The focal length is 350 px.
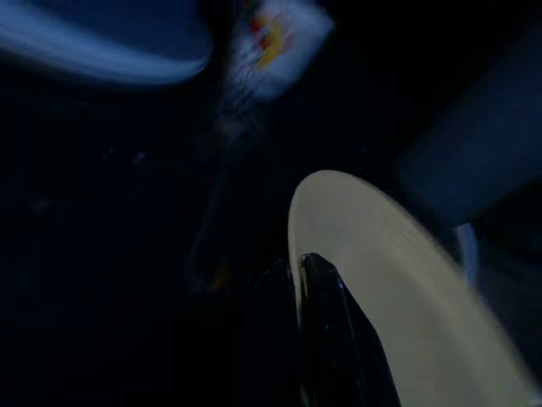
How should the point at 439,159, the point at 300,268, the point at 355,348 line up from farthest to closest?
the point at 439,159
the point at 300,268
the point at 355,348

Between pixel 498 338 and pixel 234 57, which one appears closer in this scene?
pixel 498 338

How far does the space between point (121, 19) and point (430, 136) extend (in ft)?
0.99

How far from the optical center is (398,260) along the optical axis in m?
0.22

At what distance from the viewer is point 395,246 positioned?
219 mm

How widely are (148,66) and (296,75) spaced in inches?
5.25

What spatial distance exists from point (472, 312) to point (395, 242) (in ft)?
0.22

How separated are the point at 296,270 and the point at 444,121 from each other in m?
0.31

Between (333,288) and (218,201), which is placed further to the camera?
(218,201)

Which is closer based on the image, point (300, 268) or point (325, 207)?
point (300, 268)

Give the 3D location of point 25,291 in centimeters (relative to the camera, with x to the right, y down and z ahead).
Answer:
(-9.3, 3.3, 12.7)

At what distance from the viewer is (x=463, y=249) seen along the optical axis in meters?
0.41

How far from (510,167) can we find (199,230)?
0.993 ft

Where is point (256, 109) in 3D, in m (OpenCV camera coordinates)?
(-0.017, -0.088, 0.323)

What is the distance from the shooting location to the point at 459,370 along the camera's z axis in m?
0.19

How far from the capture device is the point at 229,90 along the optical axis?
0.32m

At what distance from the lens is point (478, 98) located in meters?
0.32

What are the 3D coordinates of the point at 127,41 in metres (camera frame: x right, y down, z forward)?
(-0.104, -0.114, 0.241)

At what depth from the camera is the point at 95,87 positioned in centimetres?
22.6

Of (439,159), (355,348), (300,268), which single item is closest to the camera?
(355,348)

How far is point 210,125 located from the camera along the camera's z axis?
0.27 m

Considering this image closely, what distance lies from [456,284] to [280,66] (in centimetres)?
22.1

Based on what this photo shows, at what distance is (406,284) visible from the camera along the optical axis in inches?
8.50
